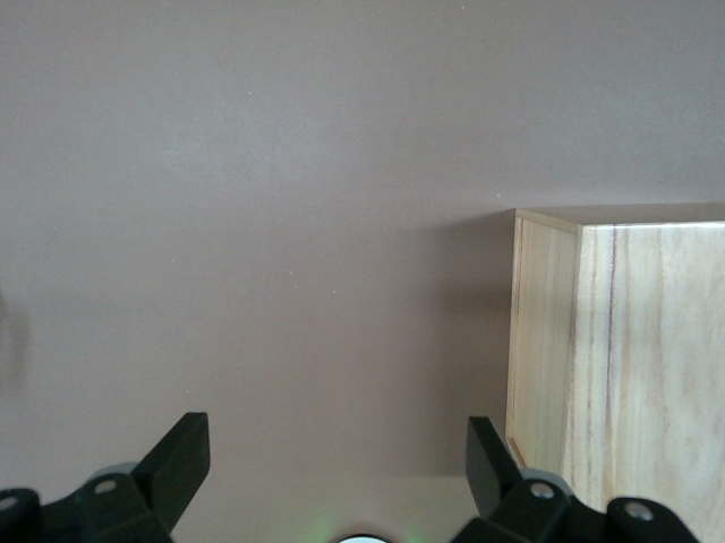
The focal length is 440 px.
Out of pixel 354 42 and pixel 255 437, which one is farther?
pixel 255 437

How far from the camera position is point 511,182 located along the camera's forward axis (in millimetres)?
583

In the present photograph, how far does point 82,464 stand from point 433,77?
796 mm

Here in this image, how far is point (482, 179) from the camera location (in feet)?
1.92

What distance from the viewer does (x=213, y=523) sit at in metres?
0.72

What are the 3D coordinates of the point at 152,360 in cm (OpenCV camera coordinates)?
(-32.4, 12.7, 66.2)

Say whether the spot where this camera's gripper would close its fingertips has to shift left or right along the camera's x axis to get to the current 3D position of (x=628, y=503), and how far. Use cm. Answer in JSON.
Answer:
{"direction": "right", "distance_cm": 7.8}

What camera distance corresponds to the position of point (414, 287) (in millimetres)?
619

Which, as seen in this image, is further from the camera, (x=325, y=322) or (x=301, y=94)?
(x=325, y=322)

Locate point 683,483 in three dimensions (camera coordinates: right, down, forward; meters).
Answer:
(0.315, 0.206, 0.432)

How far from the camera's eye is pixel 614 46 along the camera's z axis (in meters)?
0.54

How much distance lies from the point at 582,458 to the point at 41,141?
776 millimetres

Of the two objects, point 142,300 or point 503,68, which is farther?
point 142,300

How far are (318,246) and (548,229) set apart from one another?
11.78 inches

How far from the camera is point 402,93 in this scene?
22.31 inches

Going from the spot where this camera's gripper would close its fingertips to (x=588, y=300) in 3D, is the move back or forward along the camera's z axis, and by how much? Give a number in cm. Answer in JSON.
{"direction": "forward", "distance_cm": 23.2}

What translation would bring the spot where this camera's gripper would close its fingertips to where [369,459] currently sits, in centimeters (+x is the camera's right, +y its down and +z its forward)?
(1.6, 22.2, 51.4)

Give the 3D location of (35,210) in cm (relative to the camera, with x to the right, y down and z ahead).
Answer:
(-47.3, -9.4, 62.2)

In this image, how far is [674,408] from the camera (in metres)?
0.41

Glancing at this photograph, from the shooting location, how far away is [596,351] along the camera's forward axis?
0.41 m

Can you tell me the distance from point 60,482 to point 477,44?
915 millimetres

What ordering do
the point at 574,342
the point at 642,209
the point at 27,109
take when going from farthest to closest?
the point at 27,109, the point at 642,209, the point at 574,342

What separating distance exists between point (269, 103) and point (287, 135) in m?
0.05

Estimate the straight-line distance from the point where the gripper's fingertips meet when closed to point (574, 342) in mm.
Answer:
317

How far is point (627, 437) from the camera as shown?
16.65 inches

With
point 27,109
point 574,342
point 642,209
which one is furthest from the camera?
point 27,109

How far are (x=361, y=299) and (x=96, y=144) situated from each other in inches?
16.68
